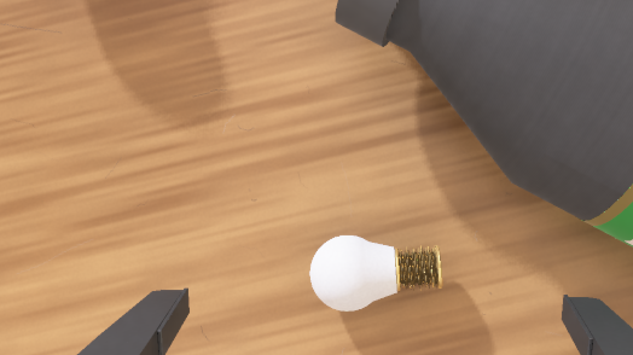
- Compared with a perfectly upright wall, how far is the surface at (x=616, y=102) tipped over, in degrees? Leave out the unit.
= 74
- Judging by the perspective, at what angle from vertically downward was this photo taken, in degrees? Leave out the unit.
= 7
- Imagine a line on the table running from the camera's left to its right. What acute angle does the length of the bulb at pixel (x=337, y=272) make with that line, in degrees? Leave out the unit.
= 4
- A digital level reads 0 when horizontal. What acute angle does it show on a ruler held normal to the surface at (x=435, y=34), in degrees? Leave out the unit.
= 44
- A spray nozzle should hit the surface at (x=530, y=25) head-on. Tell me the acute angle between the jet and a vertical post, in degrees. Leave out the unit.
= 25
